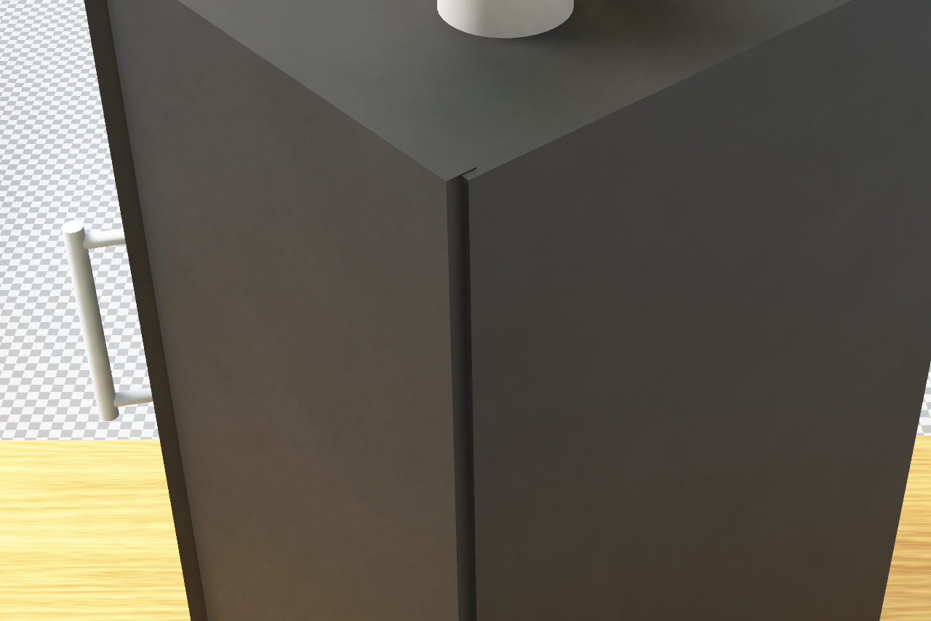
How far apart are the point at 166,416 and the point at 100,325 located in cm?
10.9

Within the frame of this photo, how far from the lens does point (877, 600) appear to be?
88.9 centimetres

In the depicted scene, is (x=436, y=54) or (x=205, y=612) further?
(x=205, y=612)

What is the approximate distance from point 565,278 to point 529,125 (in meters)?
0.060

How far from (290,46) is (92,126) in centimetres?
241.9

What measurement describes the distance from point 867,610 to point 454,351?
41.2 cm

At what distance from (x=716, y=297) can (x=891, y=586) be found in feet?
1.690

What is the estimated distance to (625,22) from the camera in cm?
60.0

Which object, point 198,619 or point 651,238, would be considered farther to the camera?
point 198,619

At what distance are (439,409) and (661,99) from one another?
12.9 centimetres

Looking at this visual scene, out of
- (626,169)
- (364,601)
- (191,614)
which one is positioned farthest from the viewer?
(191,614)

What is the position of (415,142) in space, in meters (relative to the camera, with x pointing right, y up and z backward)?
(-0.016, 0.053, -0.539)

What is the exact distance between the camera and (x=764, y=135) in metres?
0.615

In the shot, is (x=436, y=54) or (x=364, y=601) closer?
(x=436, y=54)

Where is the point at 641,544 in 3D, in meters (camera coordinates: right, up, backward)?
(0.072, -0.096, -0.700)

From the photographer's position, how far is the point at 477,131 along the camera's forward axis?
0.545 m

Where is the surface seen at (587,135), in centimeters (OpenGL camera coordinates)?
(3.9, 5.6, -55.0)

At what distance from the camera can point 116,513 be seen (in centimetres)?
115.8

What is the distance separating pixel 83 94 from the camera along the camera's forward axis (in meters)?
3.014

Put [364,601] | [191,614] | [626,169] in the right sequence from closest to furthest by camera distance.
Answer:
1. [626,169]
2. [364,601]
3. [191,614]

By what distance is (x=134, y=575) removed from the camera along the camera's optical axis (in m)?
1.112

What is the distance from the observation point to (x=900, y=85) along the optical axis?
65.9 cm

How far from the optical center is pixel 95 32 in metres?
0.679
